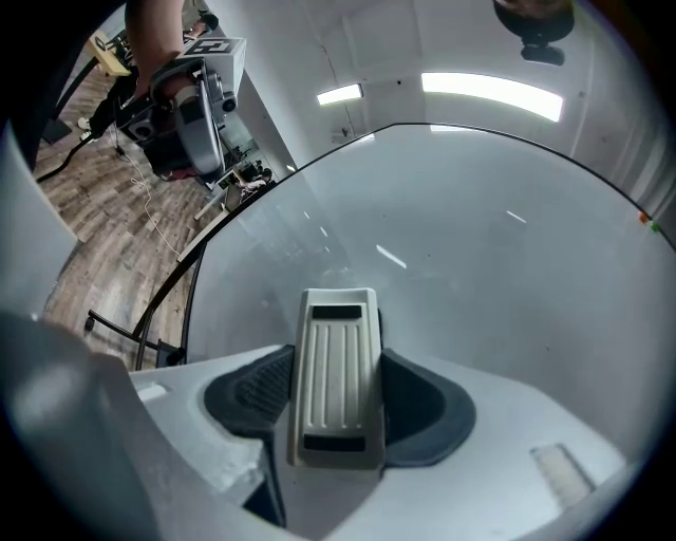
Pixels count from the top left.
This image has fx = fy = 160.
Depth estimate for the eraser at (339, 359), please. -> It's 3.3 in away.
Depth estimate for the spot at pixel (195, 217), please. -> It's 71.0 in away.
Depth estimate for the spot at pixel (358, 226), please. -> It's 7.8 in away.
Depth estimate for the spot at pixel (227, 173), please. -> It's 136.2 in away.
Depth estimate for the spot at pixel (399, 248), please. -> It's 6.2 in away.
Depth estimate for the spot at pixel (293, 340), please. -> It's 5.4 in away.
